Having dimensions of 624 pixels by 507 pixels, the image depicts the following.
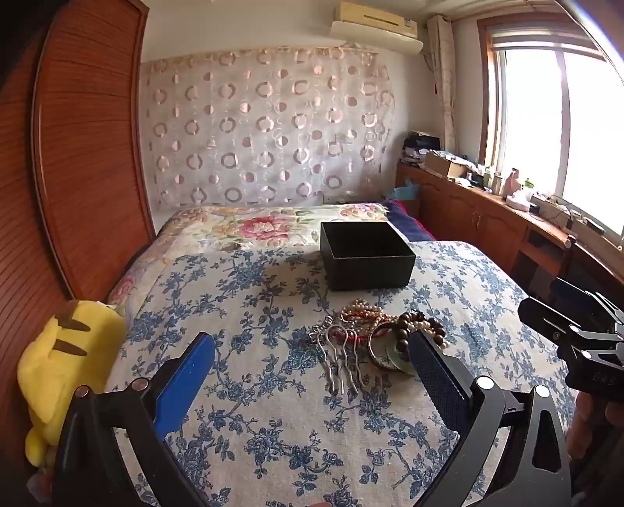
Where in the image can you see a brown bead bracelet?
(419,323)

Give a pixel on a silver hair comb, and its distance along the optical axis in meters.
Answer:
(343, 358), 0.251 meters

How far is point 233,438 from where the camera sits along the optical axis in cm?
16.6

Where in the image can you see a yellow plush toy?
(66, 362)

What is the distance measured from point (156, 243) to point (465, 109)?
2550 mm

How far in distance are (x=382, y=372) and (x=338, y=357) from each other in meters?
0.053

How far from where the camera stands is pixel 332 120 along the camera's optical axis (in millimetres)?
1844

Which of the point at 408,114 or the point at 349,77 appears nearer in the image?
the point at 349,77

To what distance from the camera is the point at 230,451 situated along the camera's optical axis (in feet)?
0.504

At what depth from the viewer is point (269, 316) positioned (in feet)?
0.999

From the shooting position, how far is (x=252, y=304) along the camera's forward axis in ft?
1.060

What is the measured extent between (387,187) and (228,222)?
1.666 metres

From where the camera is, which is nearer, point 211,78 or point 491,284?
point 491,284

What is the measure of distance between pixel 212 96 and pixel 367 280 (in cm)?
208.9

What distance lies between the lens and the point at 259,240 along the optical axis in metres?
1.117

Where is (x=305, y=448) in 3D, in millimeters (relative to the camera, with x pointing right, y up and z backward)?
(-5, -158, -163)

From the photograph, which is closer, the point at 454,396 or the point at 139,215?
the point at 454,396

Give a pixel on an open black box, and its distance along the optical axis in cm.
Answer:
(366,261), 32.5 cm

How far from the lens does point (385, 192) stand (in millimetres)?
2050

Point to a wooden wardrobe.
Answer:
(85, 155)

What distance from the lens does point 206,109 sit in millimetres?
1580

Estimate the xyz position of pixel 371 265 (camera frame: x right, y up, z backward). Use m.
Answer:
(0.084, -0.001, -0.330)
